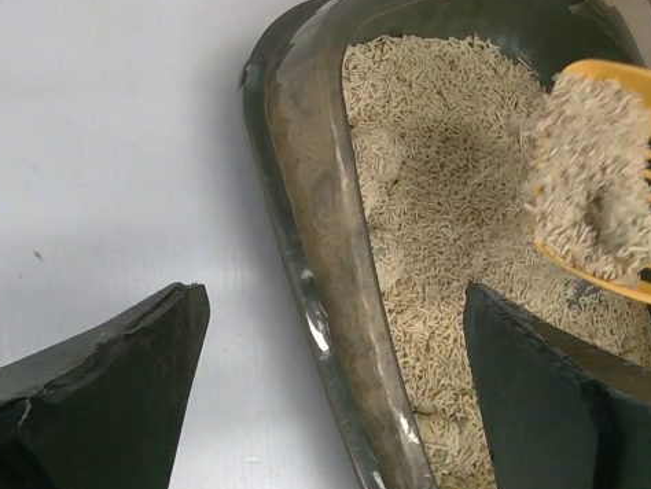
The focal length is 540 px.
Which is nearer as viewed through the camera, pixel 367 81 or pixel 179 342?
pixel 179 342

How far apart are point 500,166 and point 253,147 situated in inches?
7.01

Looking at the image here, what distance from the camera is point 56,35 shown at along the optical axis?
29.9 cm

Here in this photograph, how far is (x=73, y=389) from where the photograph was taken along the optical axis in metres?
0.080

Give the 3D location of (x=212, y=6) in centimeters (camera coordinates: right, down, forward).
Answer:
(-7.0, -14.7, 32.6)

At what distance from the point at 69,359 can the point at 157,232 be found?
0.219m

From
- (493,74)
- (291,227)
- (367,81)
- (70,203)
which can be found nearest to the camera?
(291,227)

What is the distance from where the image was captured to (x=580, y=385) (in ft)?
0.258

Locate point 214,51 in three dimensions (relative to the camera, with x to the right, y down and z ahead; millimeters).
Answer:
(-67, -117, 323)

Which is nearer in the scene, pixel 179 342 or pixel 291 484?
pixel 179 342

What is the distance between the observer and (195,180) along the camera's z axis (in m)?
0.311

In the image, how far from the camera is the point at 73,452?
3.17 inches

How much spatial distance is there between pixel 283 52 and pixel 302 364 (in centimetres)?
17.3

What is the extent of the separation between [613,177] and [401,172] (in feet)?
0.411

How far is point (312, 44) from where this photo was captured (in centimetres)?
22.8

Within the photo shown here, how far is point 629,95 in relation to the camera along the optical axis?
246 mm

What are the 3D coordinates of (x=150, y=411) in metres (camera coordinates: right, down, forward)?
(-0.036, 0.035, 0.112)

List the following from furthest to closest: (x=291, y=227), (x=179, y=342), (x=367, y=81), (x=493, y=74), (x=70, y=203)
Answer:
(x=493, y=74) → (x=367, y=81) → (x=70, y=203) → (x=291, y=227) → (x=179, y=342)

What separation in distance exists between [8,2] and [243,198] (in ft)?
0.554

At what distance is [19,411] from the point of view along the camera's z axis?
6.7 centimetres

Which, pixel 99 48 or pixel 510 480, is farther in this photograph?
pixel 99 48

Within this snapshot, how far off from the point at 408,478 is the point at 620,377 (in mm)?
181

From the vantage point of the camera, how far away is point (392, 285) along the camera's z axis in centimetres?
30.9
